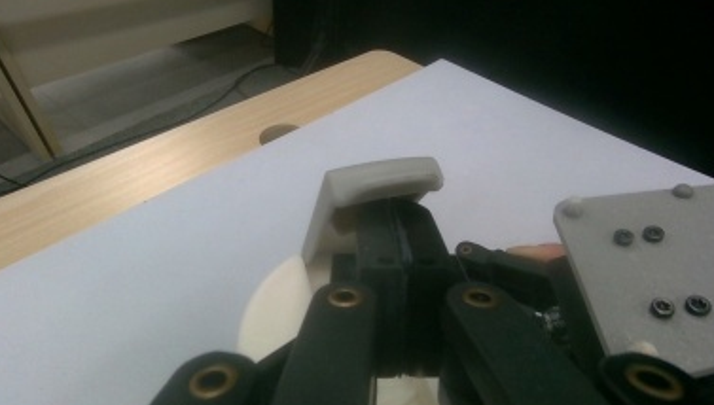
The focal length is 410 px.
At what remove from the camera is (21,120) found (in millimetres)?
1210

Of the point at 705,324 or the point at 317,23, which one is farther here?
the point at 317,23

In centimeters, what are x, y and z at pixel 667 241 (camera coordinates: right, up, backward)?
(7.8, -1.0, -10.4)

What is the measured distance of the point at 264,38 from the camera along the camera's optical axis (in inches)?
82.32

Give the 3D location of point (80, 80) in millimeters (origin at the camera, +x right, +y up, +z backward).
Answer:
(-1147, 507, -1673)

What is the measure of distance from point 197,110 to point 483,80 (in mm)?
1362

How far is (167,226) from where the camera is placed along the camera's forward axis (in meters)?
0.30

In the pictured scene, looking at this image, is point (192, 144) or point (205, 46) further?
point (205, 46)

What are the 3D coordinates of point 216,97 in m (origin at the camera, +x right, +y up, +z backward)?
(-0.579, 0.433, -1.685)

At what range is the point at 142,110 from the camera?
5.170 ft

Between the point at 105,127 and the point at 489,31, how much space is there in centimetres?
134.9

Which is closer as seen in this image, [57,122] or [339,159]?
[339,159]

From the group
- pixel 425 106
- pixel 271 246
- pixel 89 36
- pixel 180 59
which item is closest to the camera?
pixel 271 246

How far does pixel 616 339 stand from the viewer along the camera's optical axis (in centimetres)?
9.1

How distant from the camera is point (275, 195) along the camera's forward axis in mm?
335

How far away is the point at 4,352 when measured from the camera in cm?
22.7

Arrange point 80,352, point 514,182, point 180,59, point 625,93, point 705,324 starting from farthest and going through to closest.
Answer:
1. point 180,59
2. point 625,93
3. point 514,182
4. point 80,352
5. point 705,324

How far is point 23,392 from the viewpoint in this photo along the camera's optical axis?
21.3 centimetres

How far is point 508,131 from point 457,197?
0.423 ft

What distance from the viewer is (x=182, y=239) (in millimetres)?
295

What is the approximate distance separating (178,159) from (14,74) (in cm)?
114.0

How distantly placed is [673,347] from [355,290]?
7.0 cm

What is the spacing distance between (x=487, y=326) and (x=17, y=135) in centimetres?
176.0
